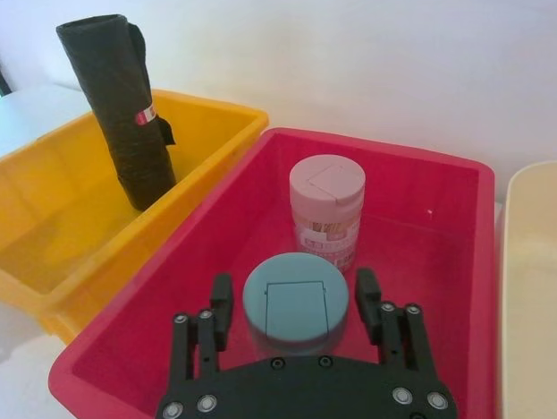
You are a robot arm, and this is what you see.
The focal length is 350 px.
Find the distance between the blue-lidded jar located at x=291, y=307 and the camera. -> 15.6 cm
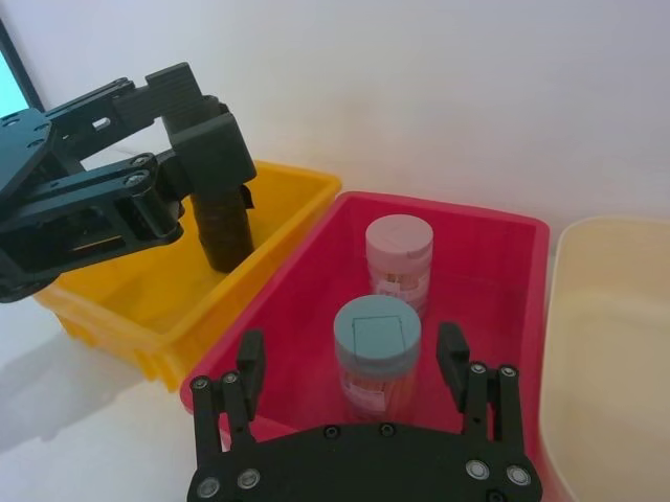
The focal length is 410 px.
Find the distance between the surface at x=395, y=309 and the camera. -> 24.1 cm
